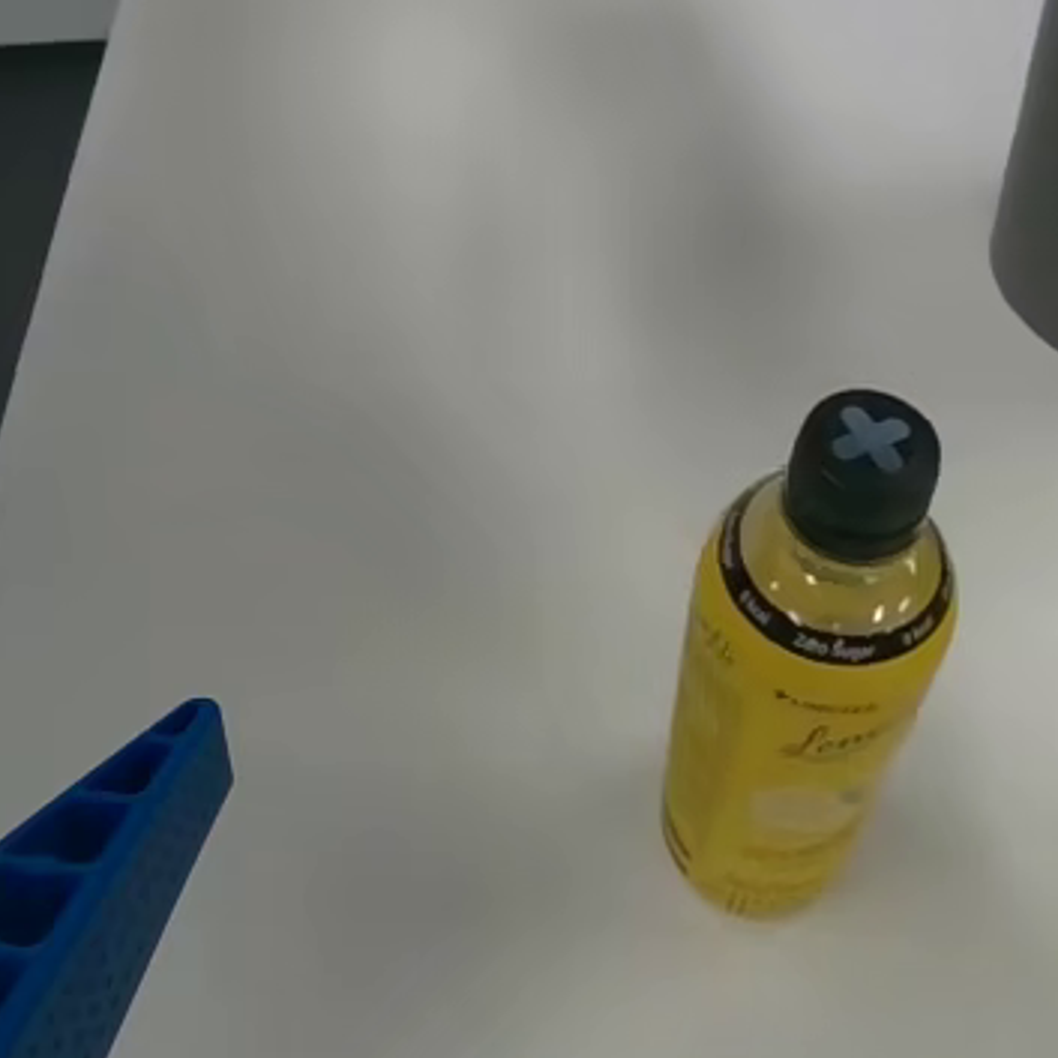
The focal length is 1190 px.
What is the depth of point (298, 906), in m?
0.366
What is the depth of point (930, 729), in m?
0.426
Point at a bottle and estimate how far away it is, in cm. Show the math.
Pixel: (813, 621)
Edge pixels: (693, 598), (918, 704)
Size in pixels = sqrt((918 - 693)^2 + (704 - 598)^2) = 249 px
Actual size ≈ 5.8 cm
Distance = focal length * actual size / size in pixels = 1190 * 5.8 / 249 = 27.7 cm
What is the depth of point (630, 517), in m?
0.479
